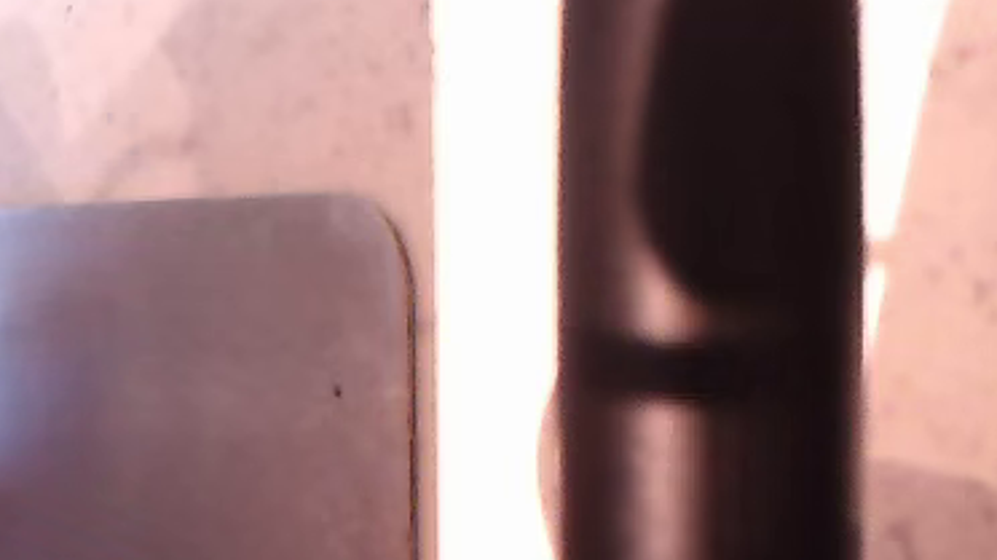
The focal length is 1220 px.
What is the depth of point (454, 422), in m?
0.17
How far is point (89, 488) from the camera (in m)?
0.23
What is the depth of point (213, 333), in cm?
20.9
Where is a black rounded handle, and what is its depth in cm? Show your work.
Location: (708, 349)
Endpoints: (561, 491), (856, 491)
Apparent size = 856 - 561 = 295 px
Real size ~ 1.7 cm
Distance from the camera = focal length * real size / apparent size = 1220 * 1.7 / 295 = 7.0 cm
